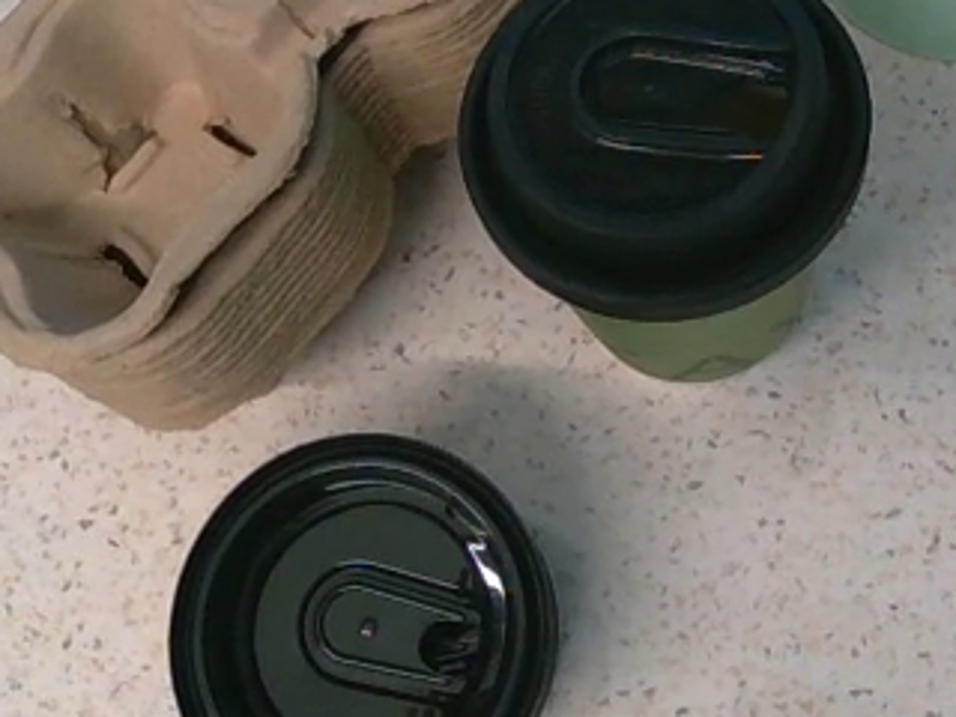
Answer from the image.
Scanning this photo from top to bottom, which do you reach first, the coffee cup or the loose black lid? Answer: The coffee cup
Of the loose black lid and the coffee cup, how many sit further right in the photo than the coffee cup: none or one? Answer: None
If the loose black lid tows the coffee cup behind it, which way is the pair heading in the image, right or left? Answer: Left
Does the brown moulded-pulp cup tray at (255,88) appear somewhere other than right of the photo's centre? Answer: Yes
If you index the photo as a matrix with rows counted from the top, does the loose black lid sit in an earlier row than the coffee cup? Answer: No
